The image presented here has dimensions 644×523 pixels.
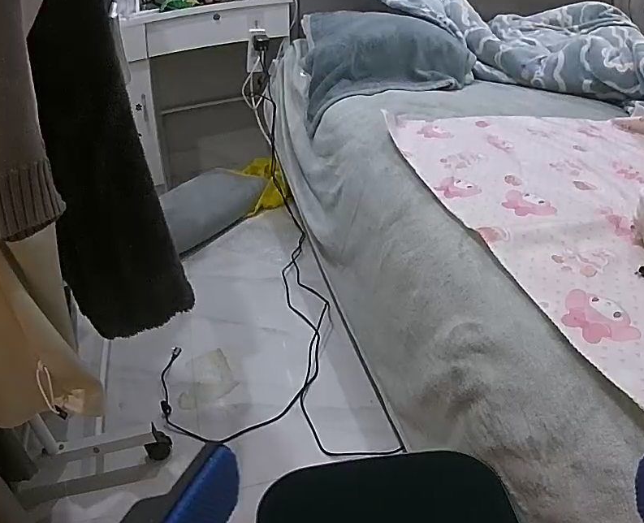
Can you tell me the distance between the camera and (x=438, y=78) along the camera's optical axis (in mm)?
1089

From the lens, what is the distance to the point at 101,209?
567mm

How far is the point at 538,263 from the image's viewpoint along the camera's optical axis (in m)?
0.408

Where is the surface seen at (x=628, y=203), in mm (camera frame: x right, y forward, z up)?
(345, 492, 74)

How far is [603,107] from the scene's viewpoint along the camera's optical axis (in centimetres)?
96.7

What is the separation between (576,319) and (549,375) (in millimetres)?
48

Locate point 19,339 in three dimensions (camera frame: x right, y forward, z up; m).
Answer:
(-0.331, 0.461, -0.072)

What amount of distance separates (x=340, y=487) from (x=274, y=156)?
4.194 ft

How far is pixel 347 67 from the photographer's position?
111.5cm

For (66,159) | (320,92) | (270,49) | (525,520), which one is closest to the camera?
(525,520)

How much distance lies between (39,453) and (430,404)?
668mm

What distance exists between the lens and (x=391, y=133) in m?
0.735

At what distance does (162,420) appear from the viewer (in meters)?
0.865

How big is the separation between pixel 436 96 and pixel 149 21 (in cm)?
100.3

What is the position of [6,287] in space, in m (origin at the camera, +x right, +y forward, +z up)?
(-0.323, 0.431, -0.016)

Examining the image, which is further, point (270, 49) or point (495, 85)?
point (270, 49)

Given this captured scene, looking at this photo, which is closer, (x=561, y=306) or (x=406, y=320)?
(x=561, y=306)

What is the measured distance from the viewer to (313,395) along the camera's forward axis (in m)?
0.888

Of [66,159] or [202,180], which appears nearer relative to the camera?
[66,159]

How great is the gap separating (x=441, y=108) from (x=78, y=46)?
0.659 meters

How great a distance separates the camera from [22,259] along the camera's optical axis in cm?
44.2

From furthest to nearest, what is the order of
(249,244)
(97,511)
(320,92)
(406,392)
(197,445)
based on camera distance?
(249,244) > (320,92) > (197,445) > (97,511) > (406,392)

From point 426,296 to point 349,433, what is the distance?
38.0cm
